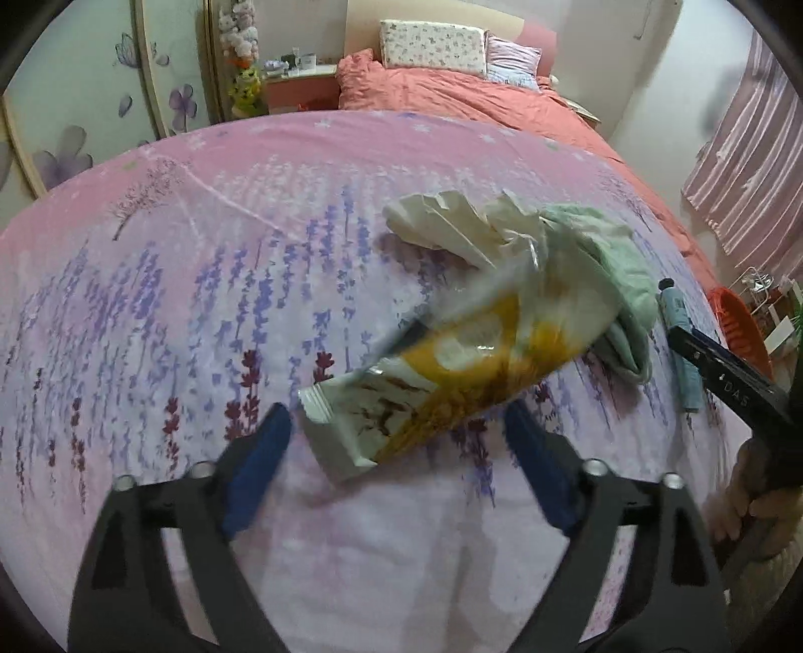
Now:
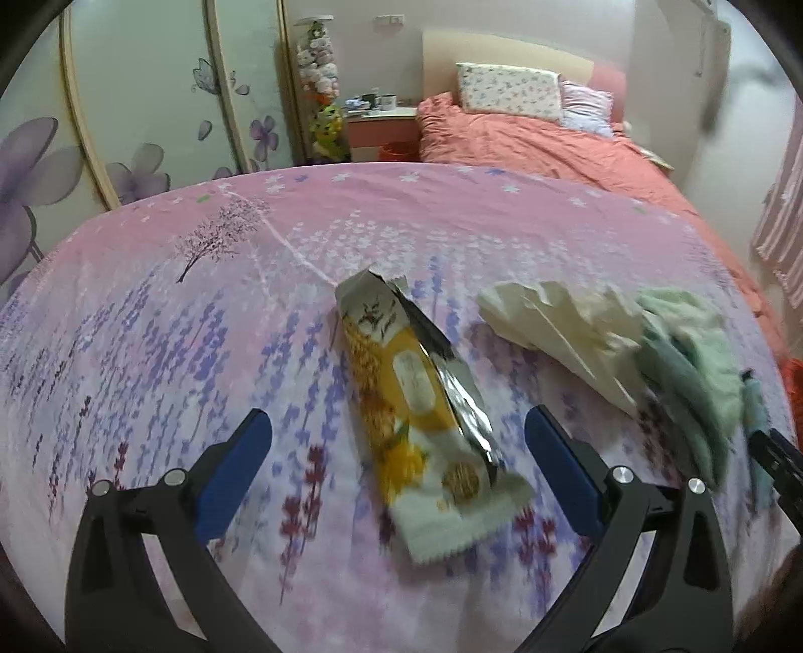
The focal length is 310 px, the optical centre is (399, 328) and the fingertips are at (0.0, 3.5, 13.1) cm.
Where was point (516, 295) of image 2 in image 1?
[418, 204]
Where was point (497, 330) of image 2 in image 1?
[403, 237]
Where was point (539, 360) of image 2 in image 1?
[445, 261]
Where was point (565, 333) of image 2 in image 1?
[465, 232]
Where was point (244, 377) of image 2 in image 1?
[180, 307]
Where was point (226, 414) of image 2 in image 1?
[167, 341]
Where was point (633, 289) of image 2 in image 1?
[538, 205]
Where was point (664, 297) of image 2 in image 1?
[568, 211]
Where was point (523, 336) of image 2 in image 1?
[427, 239]
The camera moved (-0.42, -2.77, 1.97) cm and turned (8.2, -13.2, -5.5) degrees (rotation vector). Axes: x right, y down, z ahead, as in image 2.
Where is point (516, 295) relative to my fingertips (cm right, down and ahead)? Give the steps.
Same point in image 1: (418, 204)
Lens distortion: too large to triangulate
Estimated depth: about 15.2 cm
Right of the camera: about 6.1 cm
Down from the camera: about -1.7 cm
Offset = (right, down, depth) - fingertips = (6.1, -1.7, 15.2) - (0.0, 3.5, 13.1) = (6.1, -5.2, 2.1) cm
Would closing now pinch that exact spot? no
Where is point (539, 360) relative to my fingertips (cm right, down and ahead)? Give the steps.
Same point in image 1: (445, 261)
Lens distortion: too large to triangulate
Estimated depth: about 15.9 cm
Right of the camera: about 7.7 cm
Down from the camera: about 1.8 cm
Offset = (right, down, depth) - fingertips = (7.7, 1.8, 15.9) - (0.0, 3.5, 13.1) = (7.7, -1.7, 2.8) cm
Would closing now pinch that exact spot? no
